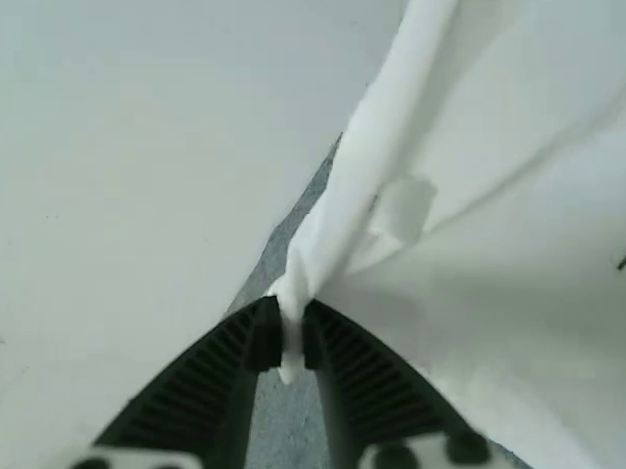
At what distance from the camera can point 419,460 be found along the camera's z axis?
2.90 inches

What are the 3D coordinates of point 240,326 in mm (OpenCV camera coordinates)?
(-18, 23, 115)

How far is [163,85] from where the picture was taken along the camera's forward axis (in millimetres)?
359

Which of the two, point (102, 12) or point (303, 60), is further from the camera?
point (303, 60)

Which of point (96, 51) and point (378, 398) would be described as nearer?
point (378, 398)

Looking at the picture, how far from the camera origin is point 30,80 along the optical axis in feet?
1.10

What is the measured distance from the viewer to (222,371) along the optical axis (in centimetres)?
10.0

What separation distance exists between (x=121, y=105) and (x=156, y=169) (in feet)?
0.19

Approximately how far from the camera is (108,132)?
36.7 cm

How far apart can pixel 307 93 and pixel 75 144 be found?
7.49 inches

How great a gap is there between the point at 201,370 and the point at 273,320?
0.085 feet

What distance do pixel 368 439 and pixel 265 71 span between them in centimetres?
33.9

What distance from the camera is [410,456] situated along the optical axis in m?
0.07

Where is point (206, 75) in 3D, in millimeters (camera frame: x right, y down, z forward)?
(-83, -125, 363)

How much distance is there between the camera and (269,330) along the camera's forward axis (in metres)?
0.12

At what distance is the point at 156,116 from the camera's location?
0.37 meters

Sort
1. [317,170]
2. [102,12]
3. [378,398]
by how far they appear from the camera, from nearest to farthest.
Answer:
[378,398] → [102,12] → [317,170]

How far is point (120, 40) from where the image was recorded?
1.107 ft

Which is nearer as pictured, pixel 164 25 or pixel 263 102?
pixel 164 25

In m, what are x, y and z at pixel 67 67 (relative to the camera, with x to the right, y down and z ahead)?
(-0.178, -0.122, 0.338)

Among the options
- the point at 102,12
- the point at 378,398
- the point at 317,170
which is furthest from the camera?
the point at 317,170

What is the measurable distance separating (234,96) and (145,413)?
1.069 feet
